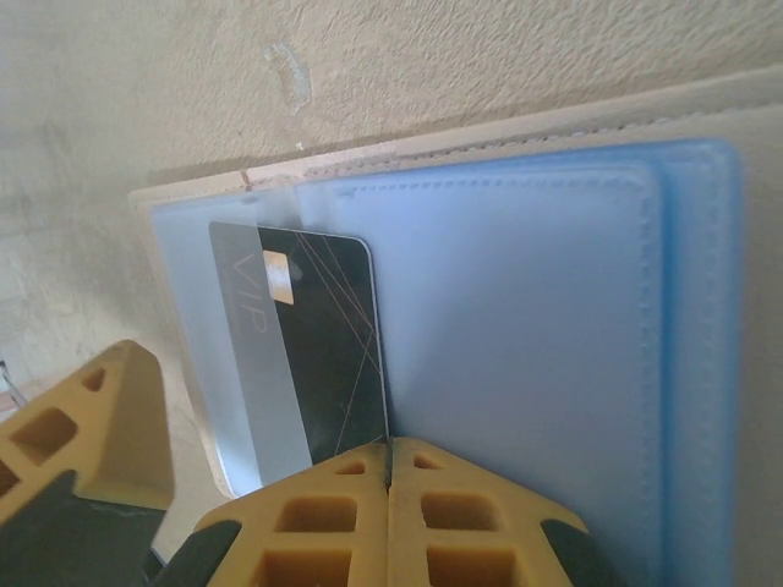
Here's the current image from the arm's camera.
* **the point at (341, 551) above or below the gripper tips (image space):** below
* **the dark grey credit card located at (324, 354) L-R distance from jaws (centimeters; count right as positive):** -1.4
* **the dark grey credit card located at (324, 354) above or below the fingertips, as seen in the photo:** above
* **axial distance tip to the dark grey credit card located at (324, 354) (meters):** 0.016
